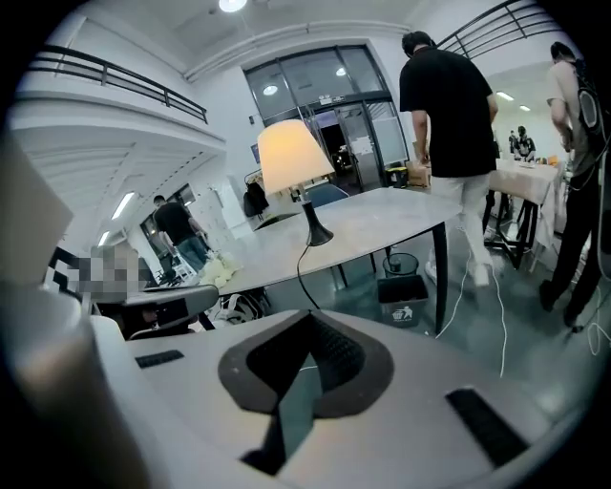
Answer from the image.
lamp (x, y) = (287, 156)
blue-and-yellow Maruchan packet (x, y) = Not in this picture
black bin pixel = (402, 290)
